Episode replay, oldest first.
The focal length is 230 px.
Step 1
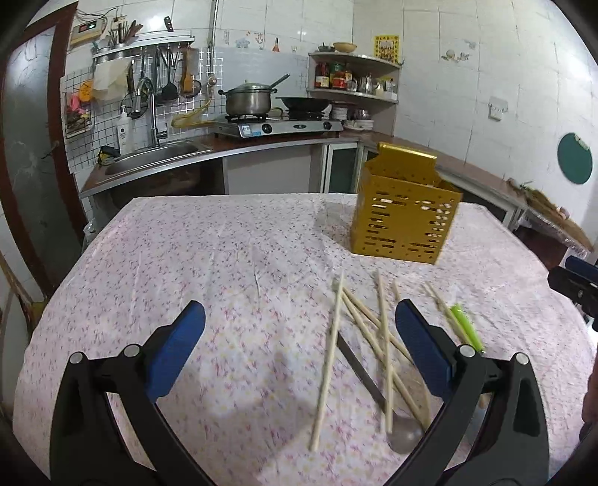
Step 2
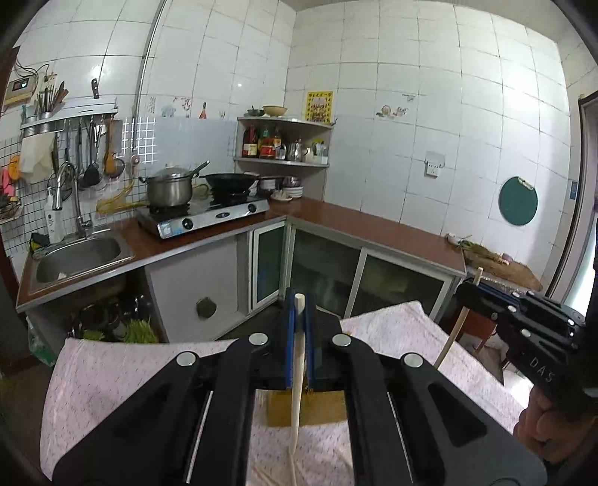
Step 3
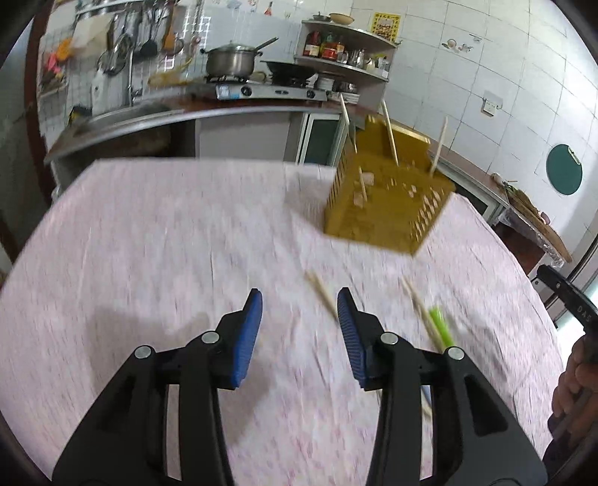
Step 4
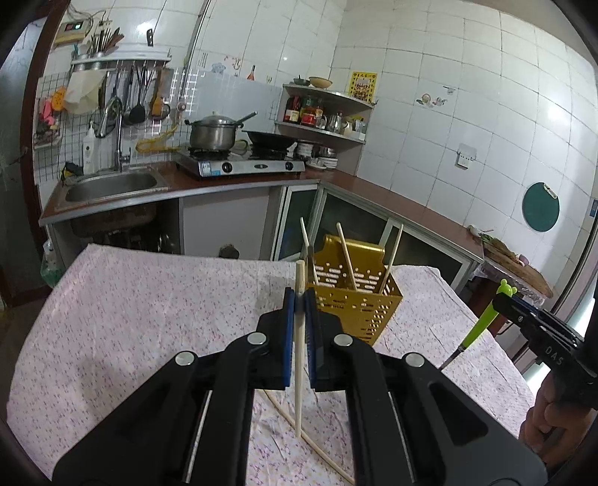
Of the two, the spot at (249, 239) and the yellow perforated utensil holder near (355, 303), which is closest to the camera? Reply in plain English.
Between the spot at (249, 239) and the yellow perforated utensil holder near (355, 303), the one more in the foreground is the yellow perforated utensil holder near (355, 303).
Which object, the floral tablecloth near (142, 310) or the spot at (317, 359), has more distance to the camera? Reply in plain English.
Comparing the floral tablecloth near (142, 310) with the spot at (317, 359), the object at greater depth is the floral tablecloth near (142, 310).
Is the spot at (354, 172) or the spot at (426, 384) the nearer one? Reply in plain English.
Looking at the spot at (354, 172) and the spot at (426, 384), the camera sits closer to the spot at (426, 384).
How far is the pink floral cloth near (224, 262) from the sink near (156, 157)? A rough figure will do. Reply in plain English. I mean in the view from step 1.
From the pink floral cloth near (224, 262) to the sink near (156, 157) it is 107 cm.
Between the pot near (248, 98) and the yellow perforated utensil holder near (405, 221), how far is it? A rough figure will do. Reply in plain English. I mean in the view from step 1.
In the real scene, the yellow perforated utensil holder near (405, 221) and the pot near (248, 98) are separated by 104 cm, point to point.
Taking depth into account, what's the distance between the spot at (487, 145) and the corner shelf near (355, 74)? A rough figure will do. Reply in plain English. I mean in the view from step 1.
The segment joining the spot at (487, 145) and the corner shelf near (355, 74) has a length of 120 cm.
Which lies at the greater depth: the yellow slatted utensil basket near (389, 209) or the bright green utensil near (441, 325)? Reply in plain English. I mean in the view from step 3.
Comparing how far the yellow slatted utensil basket near (389, 209) and the bright green utensil near (441, 325) are from the camera, the farther is the yellow slatted utensil basket.
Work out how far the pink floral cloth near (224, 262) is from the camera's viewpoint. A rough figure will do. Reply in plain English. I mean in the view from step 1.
The range from the camera to the pink floral cloth near (224, 262) is 33 cm.
